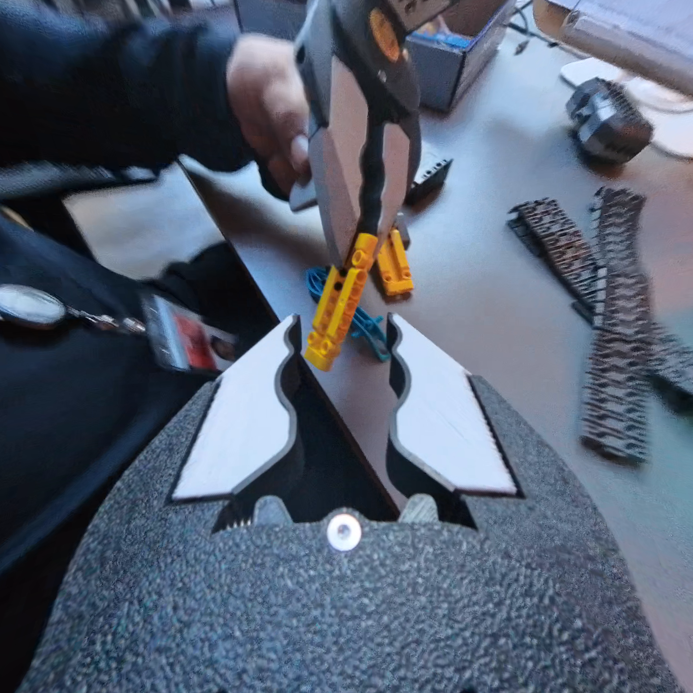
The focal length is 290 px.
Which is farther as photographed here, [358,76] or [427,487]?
[358,76]

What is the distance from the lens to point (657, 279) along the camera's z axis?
0.828ft

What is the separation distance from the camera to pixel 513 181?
0.31 meters

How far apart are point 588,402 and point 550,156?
0.974ft

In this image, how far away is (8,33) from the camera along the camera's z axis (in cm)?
22.0

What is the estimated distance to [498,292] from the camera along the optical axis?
24.5cm

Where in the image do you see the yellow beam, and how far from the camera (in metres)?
(339, 300), 0.146 metres

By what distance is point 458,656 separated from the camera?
0.04 metres

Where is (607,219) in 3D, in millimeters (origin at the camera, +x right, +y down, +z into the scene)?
(243, -118, 271)

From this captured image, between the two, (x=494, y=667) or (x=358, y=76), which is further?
(x=358, y=76)

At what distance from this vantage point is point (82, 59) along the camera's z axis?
217mm

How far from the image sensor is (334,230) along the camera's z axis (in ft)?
0.48

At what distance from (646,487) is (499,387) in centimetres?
9.8

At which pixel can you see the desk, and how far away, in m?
(487, 337), 0.225 m

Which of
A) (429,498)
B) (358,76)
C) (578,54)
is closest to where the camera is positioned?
(429,498)

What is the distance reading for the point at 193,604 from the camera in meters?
0.04

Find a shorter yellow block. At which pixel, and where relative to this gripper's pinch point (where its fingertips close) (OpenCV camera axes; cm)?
[393,267], offset (4.0, -5.1, 8.8)

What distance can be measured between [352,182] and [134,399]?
7.49 inches

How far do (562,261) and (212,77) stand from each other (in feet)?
1.00

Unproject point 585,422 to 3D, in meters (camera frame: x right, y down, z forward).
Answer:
(0.155, 0.049, 0.189)
